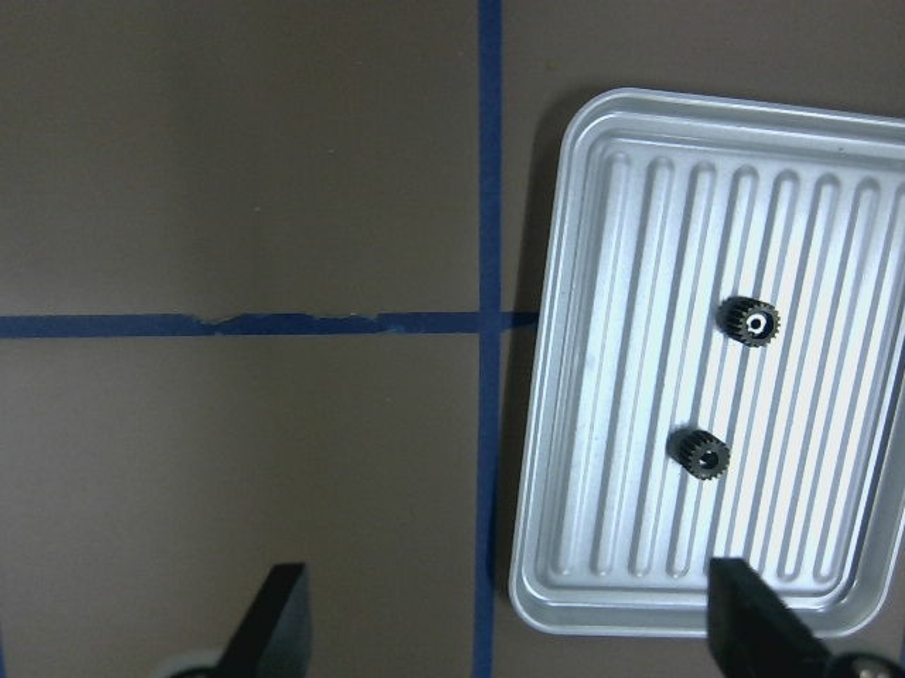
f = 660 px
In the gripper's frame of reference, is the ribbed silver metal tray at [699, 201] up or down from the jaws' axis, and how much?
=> up 10.5 cm
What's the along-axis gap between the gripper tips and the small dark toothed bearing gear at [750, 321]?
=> 15.9 cm
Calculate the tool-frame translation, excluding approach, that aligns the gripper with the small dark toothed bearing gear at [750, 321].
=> right 12.7 cm / up 4.9 cm
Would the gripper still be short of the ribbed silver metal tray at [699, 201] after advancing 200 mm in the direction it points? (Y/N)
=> N
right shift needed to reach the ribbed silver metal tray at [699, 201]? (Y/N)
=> Y
